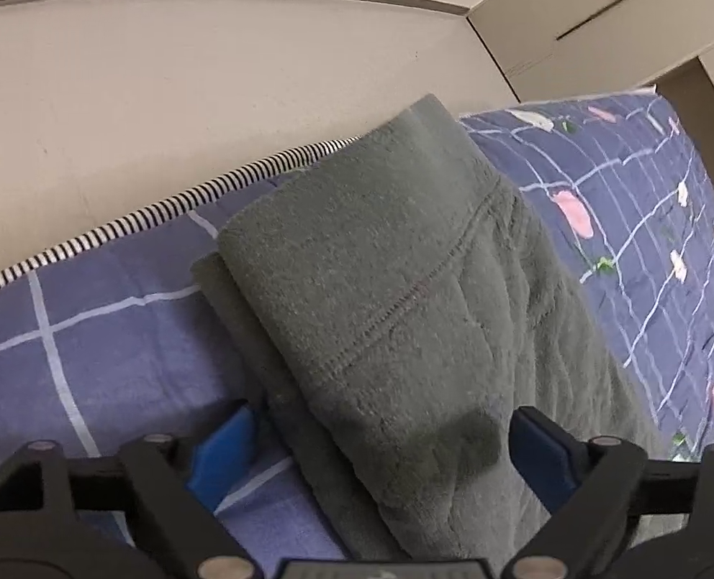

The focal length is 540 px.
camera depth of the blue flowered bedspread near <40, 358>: 0.118 m.
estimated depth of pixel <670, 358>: 0.405 m.
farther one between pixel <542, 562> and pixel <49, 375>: Pixel <49, 375>.
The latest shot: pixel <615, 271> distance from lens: 0.362 m.
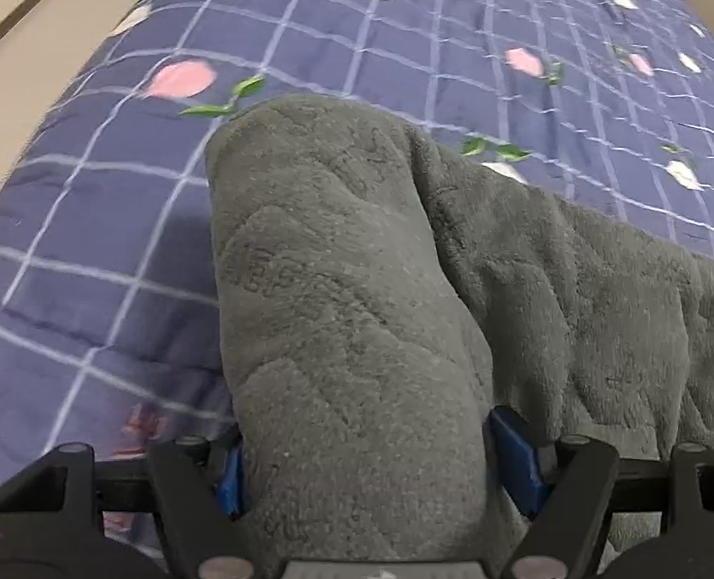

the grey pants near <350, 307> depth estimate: 0.133 m.
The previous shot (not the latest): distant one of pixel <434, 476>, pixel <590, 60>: Pixel <590, 60>.
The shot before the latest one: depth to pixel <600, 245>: 0.355 m.
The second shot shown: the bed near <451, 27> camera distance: 0.488 m.
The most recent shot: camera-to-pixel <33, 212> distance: 0.257 m.
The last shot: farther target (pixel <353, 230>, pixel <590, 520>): Pixel <353, 230>.
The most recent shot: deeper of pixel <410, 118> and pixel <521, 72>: Pixel <521, 72>.
